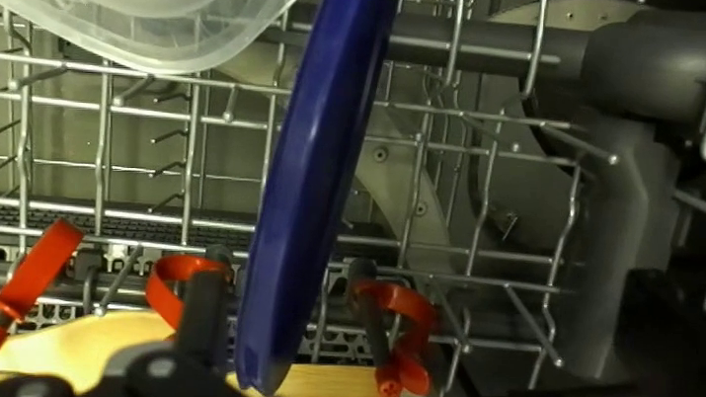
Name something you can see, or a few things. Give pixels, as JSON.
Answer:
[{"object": "purple lid", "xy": [322, 132]}]

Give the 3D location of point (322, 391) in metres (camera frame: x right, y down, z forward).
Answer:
(-0.017, 0.106, 0.393)

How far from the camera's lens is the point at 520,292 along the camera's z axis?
43.2 cm

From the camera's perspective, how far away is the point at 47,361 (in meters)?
0.37

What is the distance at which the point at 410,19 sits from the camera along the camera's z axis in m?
0.36

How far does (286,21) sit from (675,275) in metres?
0.23

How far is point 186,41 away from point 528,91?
17.2 centimetres

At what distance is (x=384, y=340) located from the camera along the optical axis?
1.111 ft

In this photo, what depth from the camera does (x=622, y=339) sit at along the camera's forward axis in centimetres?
16.4

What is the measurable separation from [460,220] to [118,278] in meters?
0.20

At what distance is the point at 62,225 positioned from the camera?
33.4 centimetres

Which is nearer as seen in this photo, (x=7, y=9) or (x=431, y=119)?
(x=7, y=9)

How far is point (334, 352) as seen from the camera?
40.4cm

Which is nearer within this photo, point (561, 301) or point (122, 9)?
point (122, 9)

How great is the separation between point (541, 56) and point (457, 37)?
0.142ft

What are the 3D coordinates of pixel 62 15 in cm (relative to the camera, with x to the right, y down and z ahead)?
(-11.3, -7.1, 27.8)

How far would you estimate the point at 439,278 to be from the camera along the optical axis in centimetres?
41.4

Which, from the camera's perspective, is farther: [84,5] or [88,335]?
[88,335]
